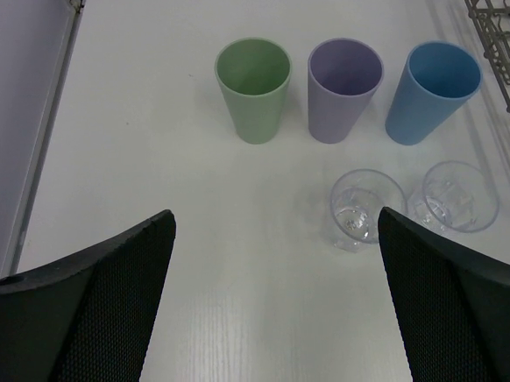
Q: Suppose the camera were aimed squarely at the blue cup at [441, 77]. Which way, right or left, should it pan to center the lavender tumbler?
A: Left
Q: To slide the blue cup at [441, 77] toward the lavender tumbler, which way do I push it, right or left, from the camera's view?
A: Left
